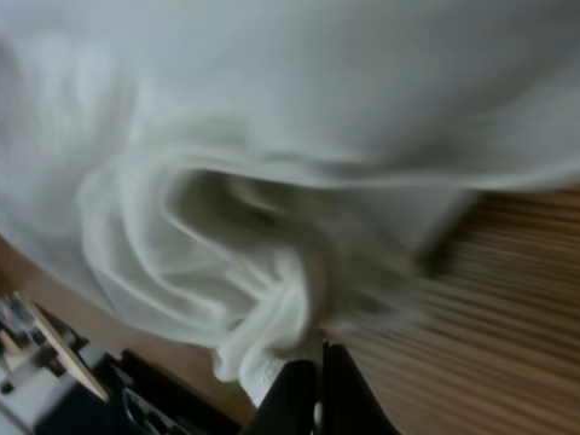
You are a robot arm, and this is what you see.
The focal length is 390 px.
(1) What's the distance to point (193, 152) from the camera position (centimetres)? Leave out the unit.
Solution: 12.2
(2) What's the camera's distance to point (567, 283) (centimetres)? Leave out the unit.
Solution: 8.7
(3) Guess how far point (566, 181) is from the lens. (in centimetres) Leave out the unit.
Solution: 7.6
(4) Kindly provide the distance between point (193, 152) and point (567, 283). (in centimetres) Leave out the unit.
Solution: 10.7
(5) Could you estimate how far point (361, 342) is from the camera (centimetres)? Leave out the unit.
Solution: 15.3
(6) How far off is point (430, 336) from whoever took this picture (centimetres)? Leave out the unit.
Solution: 12.6
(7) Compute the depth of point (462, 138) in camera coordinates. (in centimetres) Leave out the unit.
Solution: 8.3
